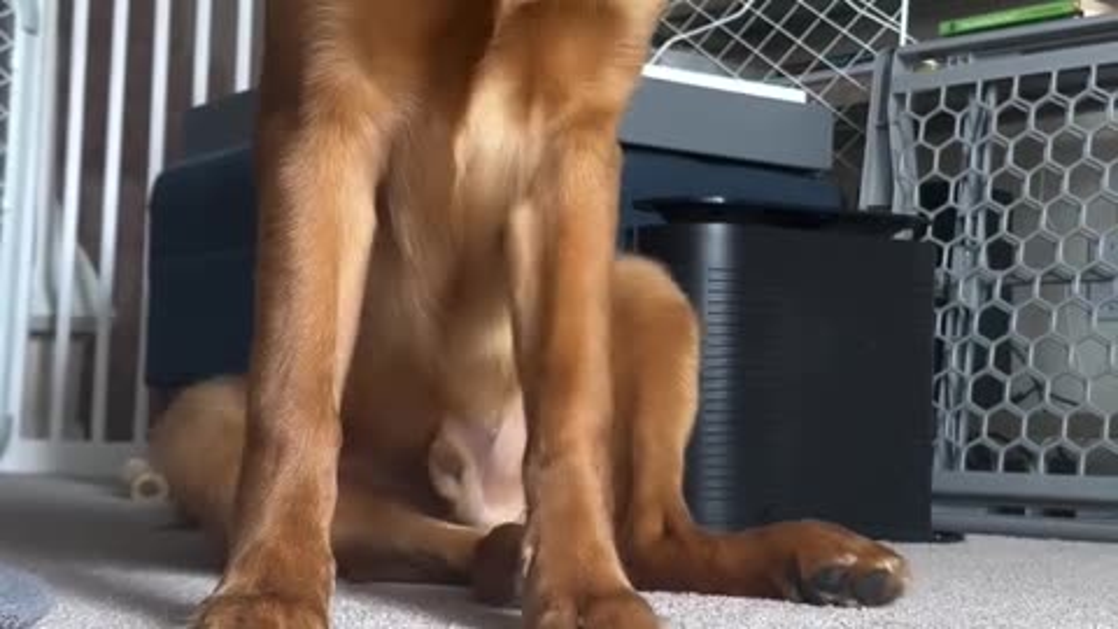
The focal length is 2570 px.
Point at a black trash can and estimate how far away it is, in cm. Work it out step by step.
Position in the image: (807, 364)
Endpoints: (758, 208), (860, 532)
Size in pixels = √((860 − 758)² + (532 − 208)²) = 340 px
Actual size ≈ 31.0 cm
Depth = focal length × actual size / size in pixels = 2570 × 31.0 / 340 = 234.3 cm
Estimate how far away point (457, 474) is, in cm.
194.2
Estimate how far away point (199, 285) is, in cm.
283.2
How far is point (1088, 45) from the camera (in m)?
2.719
